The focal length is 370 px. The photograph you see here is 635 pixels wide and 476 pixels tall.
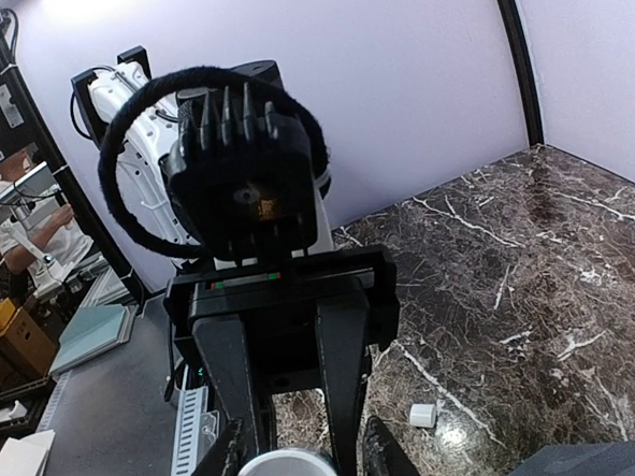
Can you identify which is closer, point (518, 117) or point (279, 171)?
point (279, 171)

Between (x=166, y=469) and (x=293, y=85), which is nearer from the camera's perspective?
(x=166, y=469)

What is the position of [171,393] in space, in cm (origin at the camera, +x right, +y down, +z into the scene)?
(-21.8, 23.4, 48.9)

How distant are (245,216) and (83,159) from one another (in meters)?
0.719

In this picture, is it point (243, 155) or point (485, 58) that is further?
point (485, 58)

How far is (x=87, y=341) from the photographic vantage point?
2.273 feet

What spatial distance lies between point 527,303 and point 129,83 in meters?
0.523

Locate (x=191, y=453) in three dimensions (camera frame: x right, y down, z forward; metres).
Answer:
(-0.155, 0.270, 0.387)

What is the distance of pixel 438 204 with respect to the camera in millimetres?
680

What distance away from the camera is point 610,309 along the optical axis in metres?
0.335

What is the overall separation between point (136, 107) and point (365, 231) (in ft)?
2.047

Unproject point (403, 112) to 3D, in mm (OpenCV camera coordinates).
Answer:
(175, -254, 706)

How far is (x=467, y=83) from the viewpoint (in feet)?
2.310

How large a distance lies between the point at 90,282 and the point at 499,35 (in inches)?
54.99

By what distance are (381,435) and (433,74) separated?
75.0 cm

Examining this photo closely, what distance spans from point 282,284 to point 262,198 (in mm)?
56

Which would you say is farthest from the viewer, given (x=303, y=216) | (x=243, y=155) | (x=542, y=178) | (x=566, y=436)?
(x=542, y=178)

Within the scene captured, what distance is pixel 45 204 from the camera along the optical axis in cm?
73.6

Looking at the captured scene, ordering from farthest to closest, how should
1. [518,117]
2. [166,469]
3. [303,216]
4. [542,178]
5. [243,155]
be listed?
[518,117], [542,178], [166,469], [303,216], [243,155]

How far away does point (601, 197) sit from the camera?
1.640 feet

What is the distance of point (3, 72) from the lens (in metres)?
0.500

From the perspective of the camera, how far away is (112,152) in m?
0.102

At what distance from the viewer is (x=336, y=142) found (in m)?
0.707
